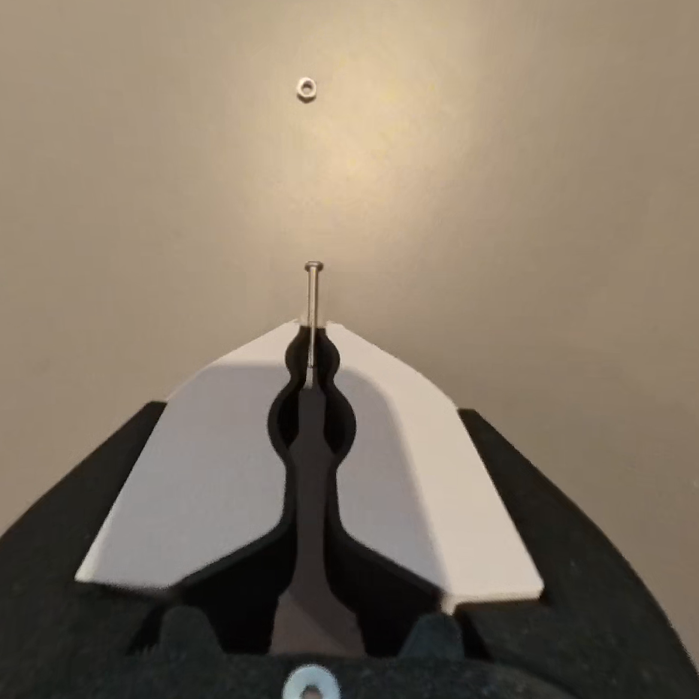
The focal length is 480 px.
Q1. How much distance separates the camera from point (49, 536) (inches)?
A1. roughly 2.5 inches

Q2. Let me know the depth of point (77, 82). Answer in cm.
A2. roughly 13.2 centimeters

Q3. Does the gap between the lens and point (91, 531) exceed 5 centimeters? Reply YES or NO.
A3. YES

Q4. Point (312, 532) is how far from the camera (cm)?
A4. roughly 15.2 centimeters

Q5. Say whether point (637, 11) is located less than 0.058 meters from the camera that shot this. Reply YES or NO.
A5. NO

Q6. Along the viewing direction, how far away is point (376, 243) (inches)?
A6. roughly 5.7 inches

